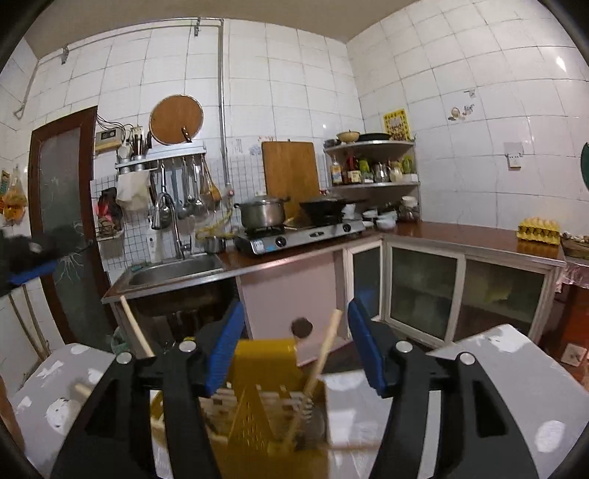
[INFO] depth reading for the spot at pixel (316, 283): 1.2 m.
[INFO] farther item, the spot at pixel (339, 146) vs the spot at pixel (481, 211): The spot at pixel (339, 146).
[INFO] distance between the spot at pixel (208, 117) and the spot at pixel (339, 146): 1.0 m.
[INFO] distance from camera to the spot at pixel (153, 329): 1.2 m.
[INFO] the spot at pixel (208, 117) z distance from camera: 1.3 m.
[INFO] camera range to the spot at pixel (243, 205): 1.2 m.
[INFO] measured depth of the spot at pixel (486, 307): 0.8 m.
